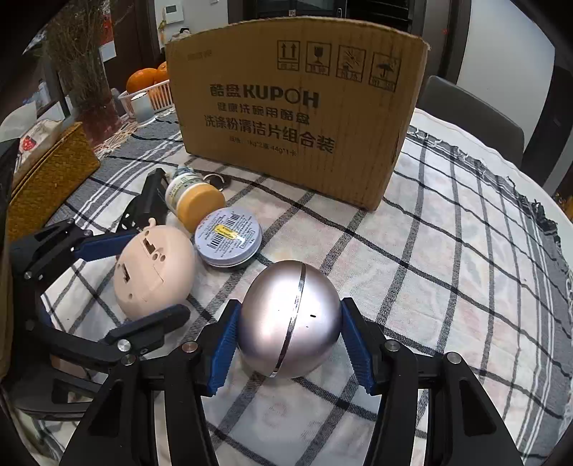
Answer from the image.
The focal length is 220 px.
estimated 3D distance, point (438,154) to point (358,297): 288 mm
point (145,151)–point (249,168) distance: 200 mm
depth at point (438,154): 268 mm
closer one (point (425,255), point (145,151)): point (425,255)
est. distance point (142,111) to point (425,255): 525 mm
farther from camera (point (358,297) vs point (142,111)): point (142,111)
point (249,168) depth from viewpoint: 214 mm
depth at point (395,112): 107 mm
